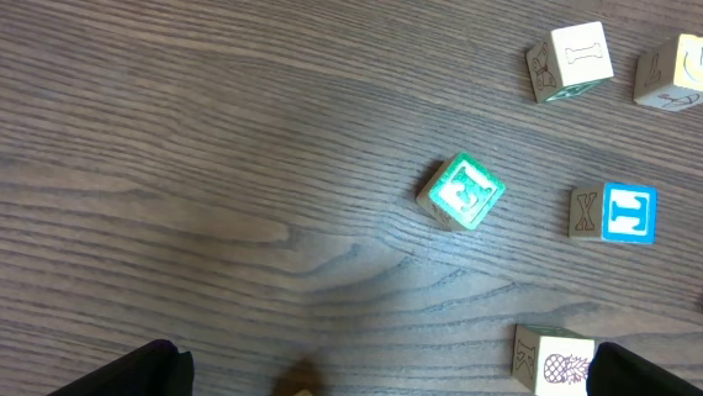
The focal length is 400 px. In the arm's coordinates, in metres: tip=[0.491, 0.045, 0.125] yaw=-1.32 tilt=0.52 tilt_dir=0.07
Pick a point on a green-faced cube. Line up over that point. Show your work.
Green-faced cube: at (461, 193)
Where the gripper would land: (349, 296)
Offset right in the picture ≈ 0.054 m
Offset up in the picture ≈ 0.055 m
Picture right, in the arm's axes = (cos(yaw), sin(yaw)) = (cos(-1.32), sin(-1.32)) = (0.248, -0.969)
Picture up, in the arm's axes = (-sin(yaw), cos(yaw)) = (0.969, 0.248)
Move = offset right * picture right + offset up * picture up = 0.054 * (0.248, -0.969) + 0.055 * (0.969, 0.248) = (0.067, -0.039) m
New position = tip + move = (0.491, 0.045) + (0.067, -0.039) = (0.558, 0.006) m
Distance to move = sqrt(0.067^2 + (-0.039)^2) = 0.078 m
Lined up to begin with (within 0.02 m)? 0.078 >= 0.02, so no
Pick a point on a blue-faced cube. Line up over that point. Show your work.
Blue-faced cube: at (612, 207)
Where the gripper would land: (349, 296)
Offset right in the picture ≈ 0.136 m
Offset up in the picture ≈ 0.050 m
Picture right, in the arm's axes = (cos(yaw), sin(yaw)) = (cos(-1.32), sin(-1.32)) = (0.248, -0.969)
Picture up, in the arm's axes = (-sin(yaw), cos(yaw)) = (0.969, 0.248)
Move = offset right * picture right + offset up * picture up = 0.136 * (0.248, -0.969) + 0.050 * (0.969, 0.248) = (0.082, -0.119) m
New position = tip + move = (0.491, 0.045) + (0.082, -0.119) = (0.573, -0.074) m
Distance to move = sqrt(0.082^2 + (-0.119)^2) = 0.145 m
Lined up to begin with (within 0.02 m)? 0.145 >= 0.02, so no
